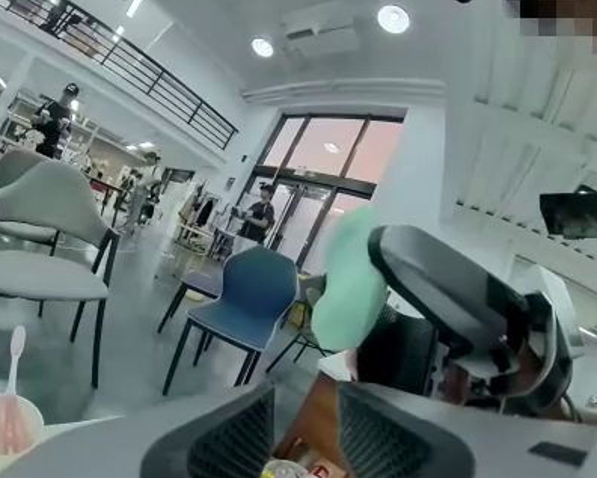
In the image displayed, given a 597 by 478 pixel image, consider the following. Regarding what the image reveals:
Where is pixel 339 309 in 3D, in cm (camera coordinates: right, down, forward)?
(1.8, 3.0, 9.4)

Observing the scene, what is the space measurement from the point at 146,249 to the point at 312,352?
2.996 metres

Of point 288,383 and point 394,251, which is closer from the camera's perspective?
point 394,251

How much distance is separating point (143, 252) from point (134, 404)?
2.913 metres

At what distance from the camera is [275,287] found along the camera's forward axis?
1239 mm

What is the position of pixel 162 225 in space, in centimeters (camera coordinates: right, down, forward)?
(-349.6, -42.2, 544.2)

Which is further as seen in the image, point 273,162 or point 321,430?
point 273,162

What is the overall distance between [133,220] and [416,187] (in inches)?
186.96

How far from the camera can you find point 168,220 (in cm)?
541.3

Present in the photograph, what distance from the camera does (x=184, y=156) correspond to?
5787 mm

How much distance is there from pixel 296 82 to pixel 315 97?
0.640 meters

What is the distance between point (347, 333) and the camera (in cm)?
9.1

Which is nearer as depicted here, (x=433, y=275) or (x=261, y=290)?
(x=433, y=275)

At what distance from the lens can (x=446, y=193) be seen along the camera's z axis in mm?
2532

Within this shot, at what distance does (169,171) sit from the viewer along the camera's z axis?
21.159ft

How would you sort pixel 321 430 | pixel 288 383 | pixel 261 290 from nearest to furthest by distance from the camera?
pixel 321 430 → pixel 261 290 → pixel 288 383

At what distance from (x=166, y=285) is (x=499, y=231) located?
171.45 inches

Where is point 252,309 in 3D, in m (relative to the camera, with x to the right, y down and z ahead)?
(-0.258, 0.389, 1.208)

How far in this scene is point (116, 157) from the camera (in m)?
4.653

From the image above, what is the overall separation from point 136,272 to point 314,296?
1.975m

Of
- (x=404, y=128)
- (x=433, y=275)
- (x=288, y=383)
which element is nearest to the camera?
(x=433, y=275)

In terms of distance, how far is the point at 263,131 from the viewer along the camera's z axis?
18.749ft

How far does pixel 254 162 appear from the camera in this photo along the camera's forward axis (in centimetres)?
572.6
